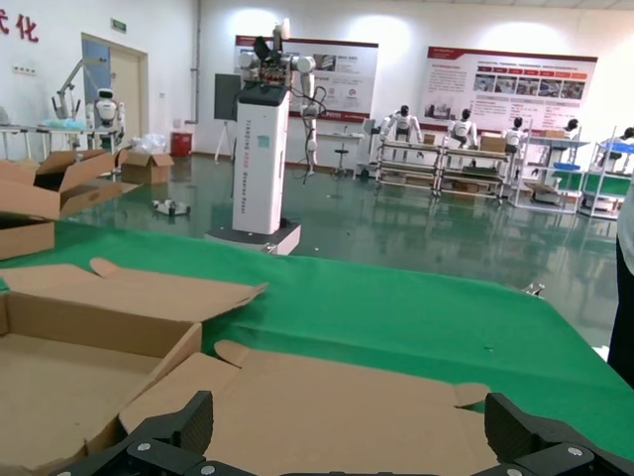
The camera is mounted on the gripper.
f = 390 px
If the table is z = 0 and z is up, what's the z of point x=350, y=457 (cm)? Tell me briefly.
It's 2.6 cm up.

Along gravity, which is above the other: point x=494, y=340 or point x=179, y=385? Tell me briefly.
It's point x=179, y=385.

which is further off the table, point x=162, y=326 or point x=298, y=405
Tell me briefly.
It's point x=162, y=326.

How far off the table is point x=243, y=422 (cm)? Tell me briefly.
Its height is 3.1 cm.

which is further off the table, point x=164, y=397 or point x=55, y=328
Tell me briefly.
Point x=164, y=397 is higher.

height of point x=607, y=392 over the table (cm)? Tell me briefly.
Its height is 0.0 cm.

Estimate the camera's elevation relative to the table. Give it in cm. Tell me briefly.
The camera is at 27.8 cm.

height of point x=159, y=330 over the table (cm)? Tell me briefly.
Its height is 3.6 cm.

